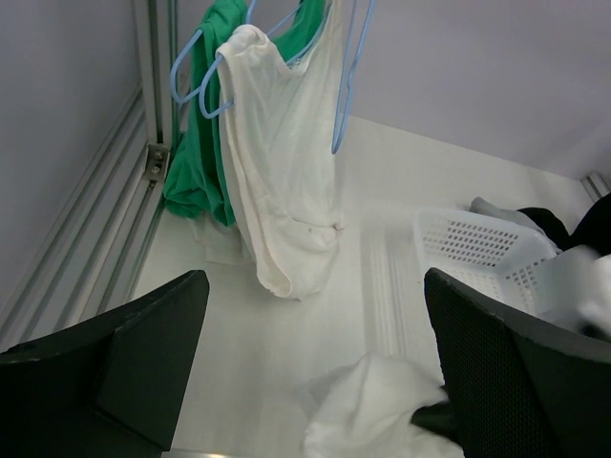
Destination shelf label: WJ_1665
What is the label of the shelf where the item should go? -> WJ_1665
Please verify whether the lens is less than 60 inches from the spot at (428, 147). -> yes
quick q: the green garment seen at (202, 143) under 9 inches from the cam? -> no
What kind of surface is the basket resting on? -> It is resting on a plain, pale, smooth surface.
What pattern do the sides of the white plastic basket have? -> Rows of small holes
Estimate depth: the spot at (304, 93). -> 19.8 inches
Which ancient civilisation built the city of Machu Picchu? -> The Inca civilisation built Machu Picchu.
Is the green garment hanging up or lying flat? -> The green garment is hanging up.
